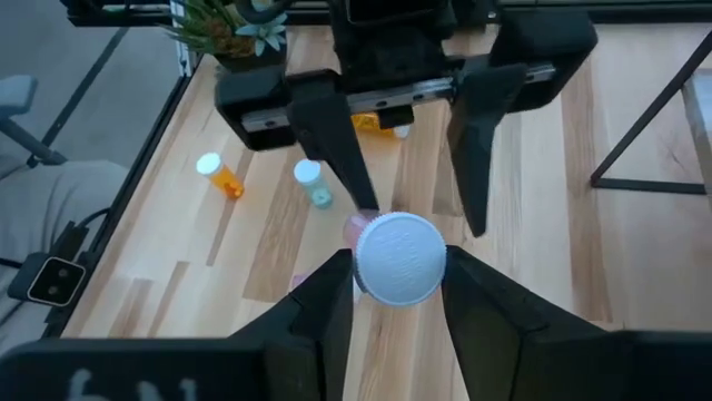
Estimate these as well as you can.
Width-wise, the white cap located at (402, 250) comes in at 2.4 cm.
